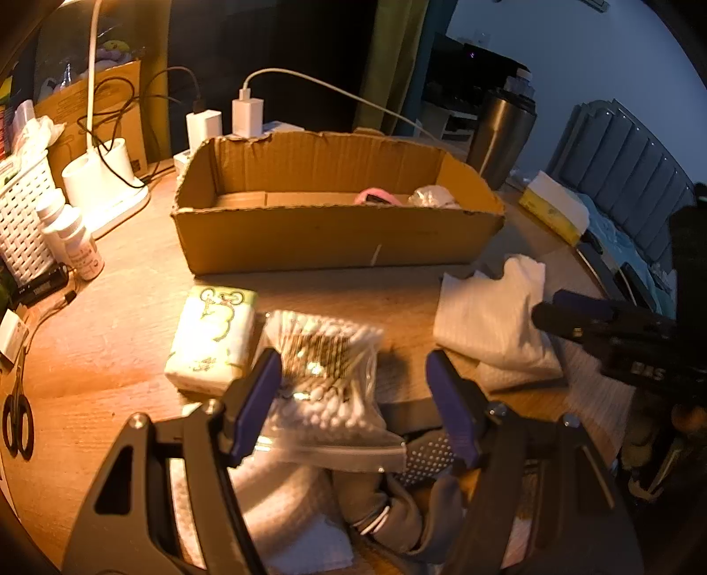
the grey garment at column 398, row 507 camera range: 4in
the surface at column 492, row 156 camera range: 13in
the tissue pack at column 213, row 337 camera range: 5in
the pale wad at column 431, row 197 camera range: 9in
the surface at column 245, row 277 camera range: 8in
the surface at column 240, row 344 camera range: 5in
